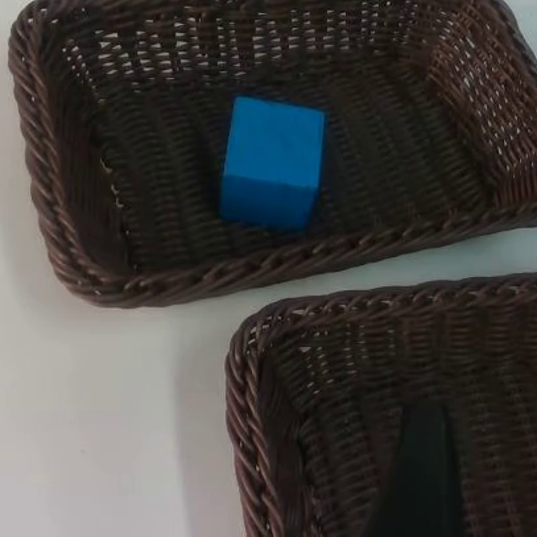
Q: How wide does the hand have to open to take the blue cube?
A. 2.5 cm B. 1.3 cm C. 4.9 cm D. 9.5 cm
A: C. 4.9 cm
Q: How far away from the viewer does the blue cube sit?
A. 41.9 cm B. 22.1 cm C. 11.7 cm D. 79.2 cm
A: A. 41.9 cm
